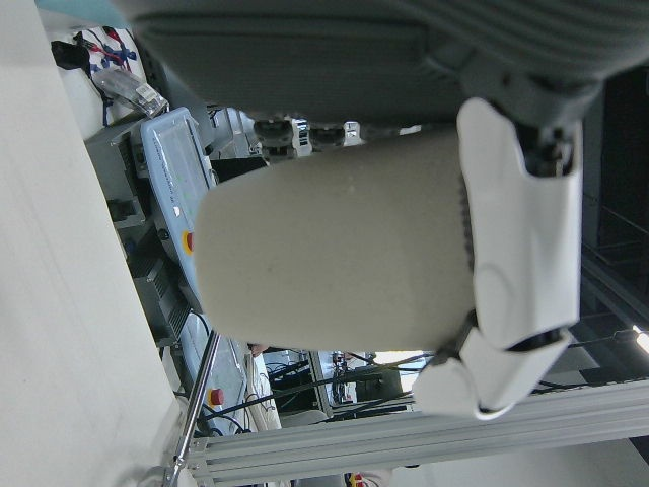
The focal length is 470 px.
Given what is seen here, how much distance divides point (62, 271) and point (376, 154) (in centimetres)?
40.3

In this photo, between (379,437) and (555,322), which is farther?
(379,437)

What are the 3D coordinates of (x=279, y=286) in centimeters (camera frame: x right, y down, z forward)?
(-1.1, 1.1, 11.5)

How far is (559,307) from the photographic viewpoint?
0.083 meters

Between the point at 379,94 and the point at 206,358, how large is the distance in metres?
0.662

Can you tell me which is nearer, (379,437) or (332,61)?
(332,61)

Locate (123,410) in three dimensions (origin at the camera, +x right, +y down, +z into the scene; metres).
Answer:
(-0.209, 0.175, 0.484)

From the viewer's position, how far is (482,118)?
75 mm

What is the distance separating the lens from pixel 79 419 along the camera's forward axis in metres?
0.415

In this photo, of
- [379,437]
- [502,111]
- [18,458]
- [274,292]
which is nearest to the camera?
[502,111]

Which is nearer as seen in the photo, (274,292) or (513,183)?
(513,183)

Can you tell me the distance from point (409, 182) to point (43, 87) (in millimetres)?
457

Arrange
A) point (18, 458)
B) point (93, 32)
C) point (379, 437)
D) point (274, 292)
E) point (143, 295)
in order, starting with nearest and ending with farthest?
point (274, 292) < point (18, 458) < point (379, 437) < point (143, 295) < point (93, 32)

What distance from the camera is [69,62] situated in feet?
2.006

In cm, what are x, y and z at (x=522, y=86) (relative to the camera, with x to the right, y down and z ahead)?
(2.9, -2.2, 6.8)

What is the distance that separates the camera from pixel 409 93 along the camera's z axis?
0.284 feet

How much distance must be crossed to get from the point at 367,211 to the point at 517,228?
0.036 m

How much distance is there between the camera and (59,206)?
0.434 metres

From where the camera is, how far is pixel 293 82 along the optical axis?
8.5 centimetres

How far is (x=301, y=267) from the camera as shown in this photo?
0.112 m

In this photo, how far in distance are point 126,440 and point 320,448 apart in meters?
0.236

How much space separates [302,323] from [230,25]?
0.068 meters

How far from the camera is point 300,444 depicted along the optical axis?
0.599 m
